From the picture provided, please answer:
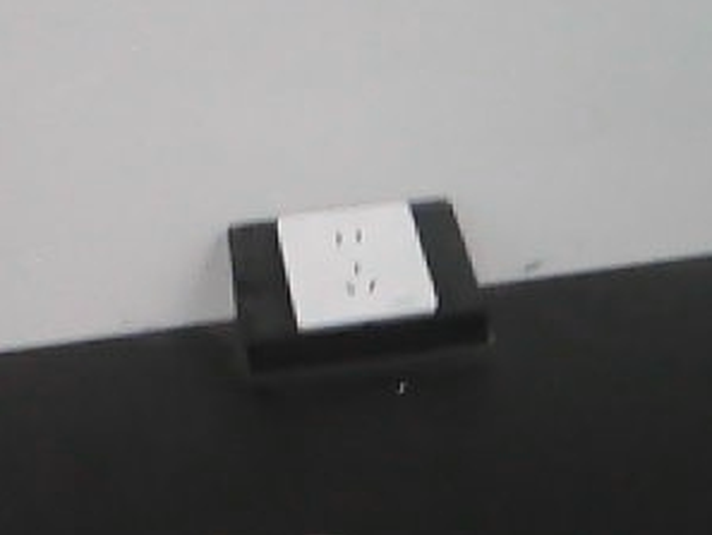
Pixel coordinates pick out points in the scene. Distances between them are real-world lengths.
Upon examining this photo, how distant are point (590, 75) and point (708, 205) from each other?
0.13m

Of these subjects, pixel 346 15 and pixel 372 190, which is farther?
pixel 372 190

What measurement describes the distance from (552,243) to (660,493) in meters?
0.27

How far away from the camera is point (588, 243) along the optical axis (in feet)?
2.68

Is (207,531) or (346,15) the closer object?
(207,531)

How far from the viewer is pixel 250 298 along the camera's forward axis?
71.5 cm

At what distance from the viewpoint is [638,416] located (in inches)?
25.06

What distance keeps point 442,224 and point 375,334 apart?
95 millimetres

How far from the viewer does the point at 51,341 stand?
30.31 inches

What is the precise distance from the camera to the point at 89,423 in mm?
668

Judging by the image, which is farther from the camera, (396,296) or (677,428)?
(396,296)

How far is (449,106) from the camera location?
0.76m

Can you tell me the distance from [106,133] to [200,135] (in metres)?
0.06

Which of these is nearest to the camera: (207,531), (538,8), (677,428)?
(207,531)

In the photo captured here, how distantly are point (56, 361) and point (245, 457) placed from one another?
0.18m

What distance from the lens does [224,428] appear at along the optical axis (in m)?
0.65

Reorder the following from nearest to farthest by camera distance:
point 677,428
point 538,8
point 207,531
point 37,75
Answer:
point 207,531 < point 677,428 < point 37,75 < point 538,8

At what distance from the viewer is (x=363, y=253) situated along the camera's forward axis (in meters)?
0.73

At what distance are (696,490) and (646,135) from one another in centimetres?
29.5

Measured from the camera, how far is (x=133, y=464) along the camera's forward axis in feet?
2.04

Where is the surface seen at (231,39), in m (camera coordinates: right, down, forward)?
(-0.075, -0.137, 0.714)

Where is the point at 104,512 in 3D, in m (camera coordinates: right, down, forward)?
(-0.127, 0.123, 0.583)

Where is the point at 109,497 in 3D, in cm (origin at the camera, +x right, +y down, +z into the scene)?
(-12.7, 11.8, 59.5)
